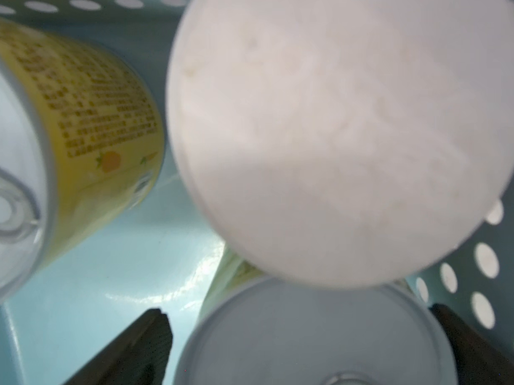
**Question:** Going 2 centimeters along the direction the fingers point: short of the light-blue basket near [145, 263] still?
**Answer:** Yes.

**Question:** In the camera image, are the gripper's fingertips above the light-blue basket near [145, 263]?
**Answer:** No.

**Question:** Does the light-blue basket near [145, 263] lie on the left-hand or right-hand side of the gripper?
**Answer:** left

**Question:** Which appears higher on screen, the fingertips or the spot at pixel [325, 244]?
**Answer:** The spot at pixel [325, 244].

